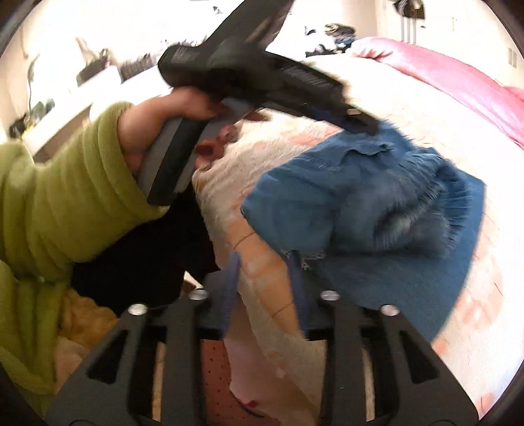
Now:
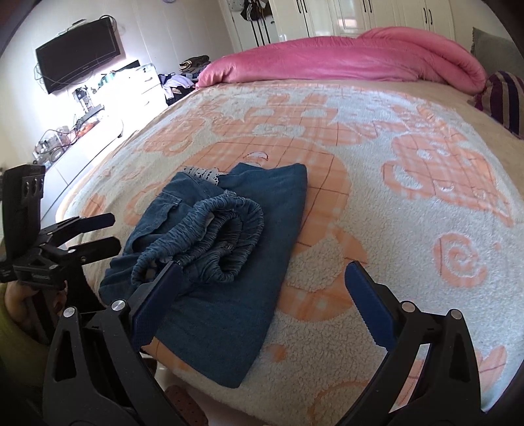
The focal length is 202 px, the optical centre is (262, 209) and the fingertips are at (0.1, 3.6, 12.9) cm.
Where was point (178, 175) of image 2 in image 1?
[385, 124]
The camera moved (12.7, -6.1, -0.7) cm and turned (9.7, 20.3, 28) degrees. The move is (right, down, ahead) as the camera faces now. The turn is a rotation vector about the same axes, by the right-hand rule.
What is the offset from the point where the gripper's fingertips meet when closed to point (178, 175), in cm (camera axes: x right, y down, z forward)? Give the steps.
Same point in image 1: (385, 124)
Lens distortion: too large to triangulate
Depth by eye ≈ 25.0 cm
Right of the camera ≈ -11.1 cm
Down from the camera ≈ -4.5 cm
From the fingertips = (right, down, depth) - fingertips = (-11.1, -4.5, 25.0) - (0.1, 3.6, 12.9) = (-11.2, -8.1, 12.1) cm
Between the fingers? no
